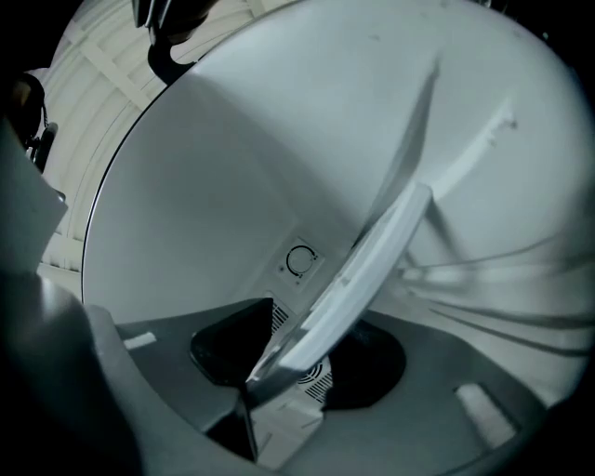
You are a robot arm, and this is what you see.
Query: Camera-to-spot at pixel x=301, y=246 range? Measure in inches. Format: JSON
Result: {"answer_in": 8.2}
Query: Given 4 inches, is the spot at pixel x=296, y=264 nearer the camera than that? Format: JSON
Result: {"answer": false}
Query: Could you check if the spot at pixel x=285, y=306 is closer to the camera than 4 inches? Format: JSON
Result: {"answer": false}
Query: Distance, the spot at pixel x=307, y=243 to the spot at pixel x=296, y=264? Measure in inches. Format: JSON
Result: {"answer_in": 1.4}
